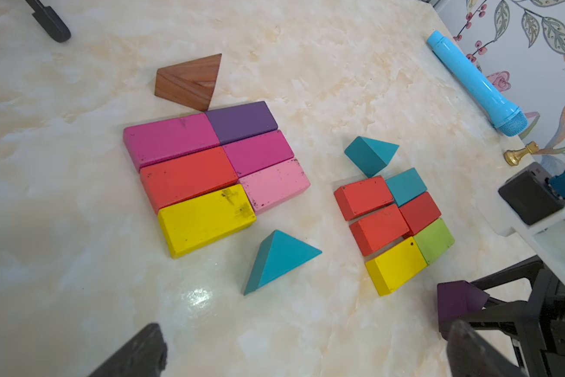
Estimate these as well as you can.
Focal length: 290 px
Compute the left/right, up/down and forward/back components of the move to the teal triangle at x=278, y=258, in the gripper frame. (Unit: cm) In the end effector's own frame, reaching the teal triangle at x=278, y=258 takes a move of 2.0 centimeters left, 4.8 centimeters down and 9.1 centimeters forward.
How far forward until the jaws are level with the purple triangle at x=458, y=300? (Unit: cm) 11.8 centimeters from the fingertips.
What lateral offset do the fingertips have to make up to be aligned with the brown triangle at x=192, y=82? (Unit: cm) I'd say 9.0 centimeters left.
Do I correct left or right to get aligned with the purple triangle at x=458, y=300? Right, as far as I can tell.
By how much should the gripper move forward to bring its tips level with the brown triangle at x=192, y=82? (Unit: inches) Around 6.7 inches to go.
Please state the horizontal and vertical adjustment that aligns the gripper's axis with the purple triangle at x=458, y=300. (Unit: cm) It's 13.0 centimeters right and 11.6 centimeters down in the gripper's frame.
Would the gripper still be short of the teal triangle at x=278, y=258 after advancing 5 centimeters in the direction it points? yep
